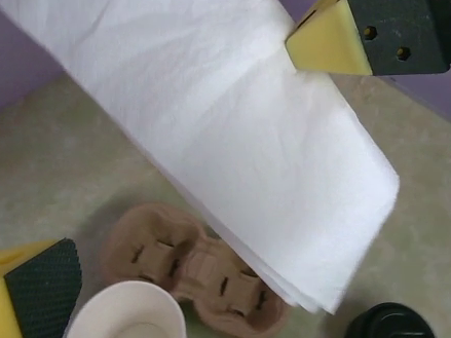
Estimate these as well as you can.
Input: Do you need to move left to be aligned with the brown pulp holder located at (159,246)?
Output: yes
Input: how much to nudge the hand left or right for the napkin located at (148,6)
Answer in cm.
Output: 5.6 cm left
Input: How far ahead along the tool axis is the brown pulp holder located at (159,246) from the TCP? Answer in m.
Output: about 0.275 m
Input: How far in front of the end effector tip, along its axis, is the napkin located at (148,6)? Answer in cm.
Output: about 10.7 cm
